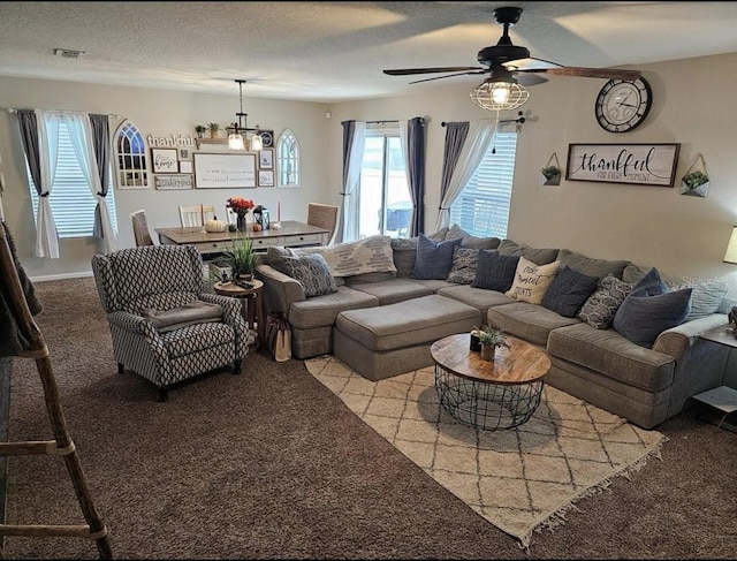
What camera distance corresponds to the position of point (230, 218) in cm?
723

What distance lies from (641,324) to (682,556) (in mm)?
1692

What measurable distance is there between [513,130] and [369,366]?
3024 mm

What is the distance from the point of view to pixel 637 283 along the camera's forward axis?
3.63m

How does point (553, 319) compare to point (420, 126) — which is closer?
point (553, 319)

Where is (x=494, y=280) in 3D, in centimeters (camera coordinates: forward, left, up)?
(467, -124, 0)

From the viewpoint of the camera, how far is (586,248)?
14.7 ft

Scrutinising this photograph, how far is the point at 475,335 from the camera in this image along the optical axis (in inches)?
128

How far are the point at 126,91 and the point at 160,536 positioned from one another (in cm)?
593

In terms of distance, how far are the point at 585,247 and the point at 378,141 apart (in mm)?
3724

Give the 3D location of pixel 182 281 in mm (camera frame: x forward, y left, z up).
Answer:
(3920, 1536, -10)

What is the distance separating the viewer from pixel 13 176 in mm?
5840

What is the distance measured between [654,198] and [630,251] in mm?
483

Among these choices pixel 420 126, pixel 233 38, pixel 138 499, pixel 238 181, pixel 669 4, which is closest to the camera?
pixel 669 4

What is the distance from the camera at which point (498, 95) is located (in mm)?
2566

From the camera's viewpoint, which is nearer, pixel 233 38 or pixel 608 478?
pixel 608 478

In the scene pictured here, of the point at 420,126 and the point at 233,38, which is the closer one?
the point at 233,38

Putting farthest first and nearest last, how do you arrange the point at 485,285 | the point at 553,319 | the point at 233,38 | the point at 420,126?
the point at 420,126 → the point at 485,285 → the point at 553,319 → the point at 233,38

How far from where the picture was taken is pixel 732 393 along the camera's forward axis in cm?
342

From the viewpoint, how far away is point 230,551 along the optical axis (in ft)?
6.70

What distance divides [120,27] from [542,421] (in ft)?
12.0

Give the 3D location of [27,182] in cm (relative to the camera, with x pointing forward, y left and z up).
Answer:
(592, 426, 122)

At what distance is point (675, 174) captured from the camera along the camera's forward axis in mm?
3768
